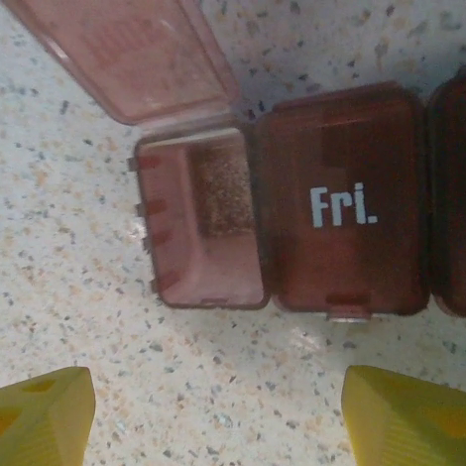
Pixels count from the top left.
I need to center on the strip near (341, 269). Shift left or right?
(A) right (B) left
(A) right
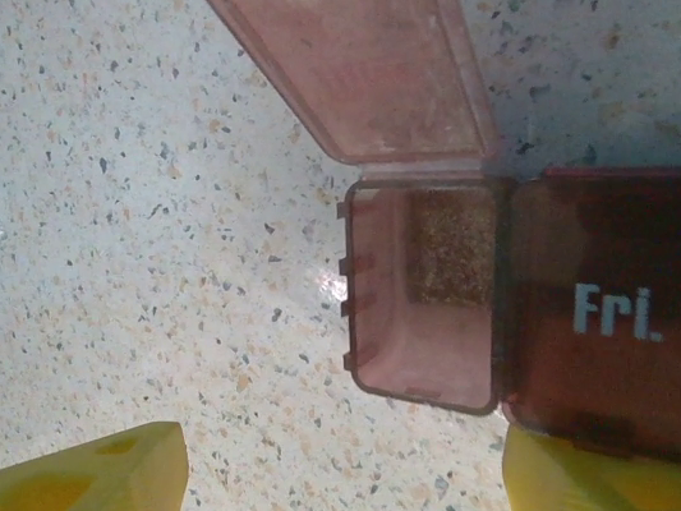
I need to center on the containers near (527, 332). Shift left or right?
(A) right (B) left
(A) right
